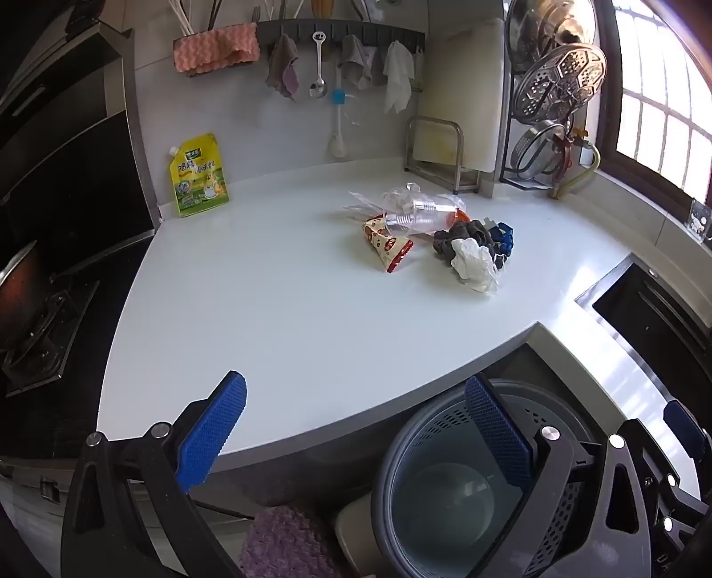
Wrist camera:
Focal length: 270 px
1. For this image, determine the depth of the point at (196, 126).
Estimated at 17.6 inches.
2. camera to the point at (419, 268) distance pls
The camera is 13.3 inches from the point at (419, 268).
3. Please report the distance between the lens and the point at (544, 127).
The depth is 15.7 inches.
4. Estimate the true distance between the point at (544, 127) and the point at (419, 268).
My estimate is 18.5 inches.
